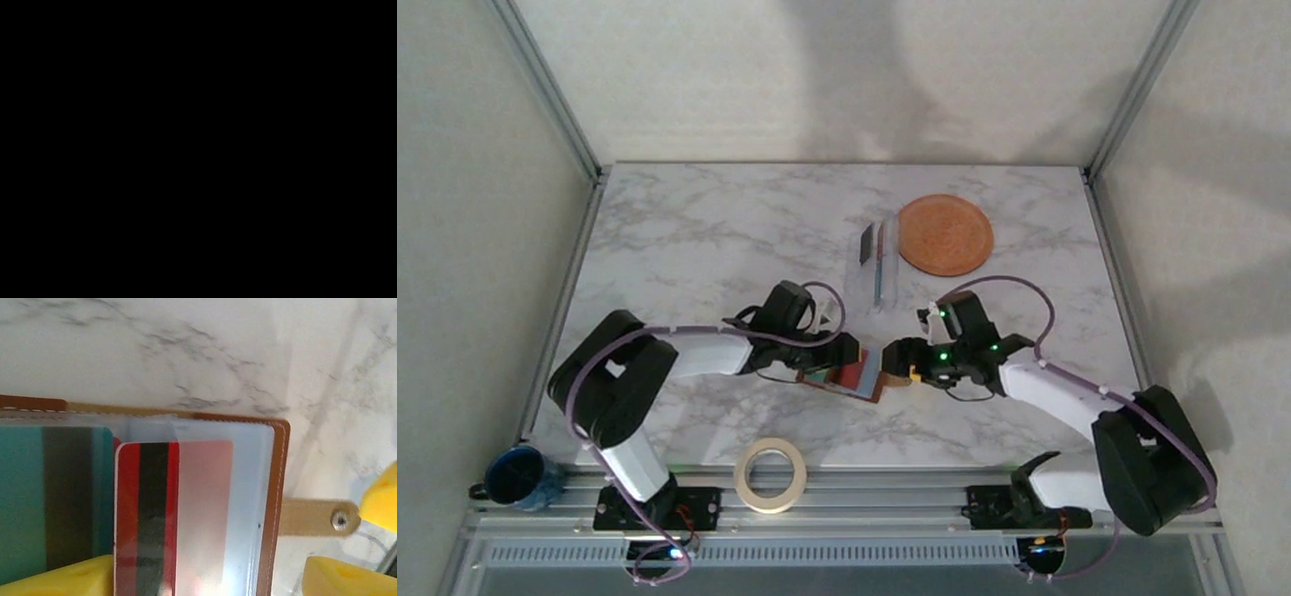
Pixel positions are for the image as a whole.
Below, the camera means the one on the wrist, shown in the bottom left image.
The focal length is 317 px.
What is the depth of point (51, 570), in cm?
8.1
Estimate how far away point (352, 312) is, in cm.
19.5
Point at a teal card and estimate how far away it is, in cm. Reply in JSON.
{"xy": [2, 501], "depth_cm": 7.0}
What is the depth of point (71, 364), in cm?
8.4
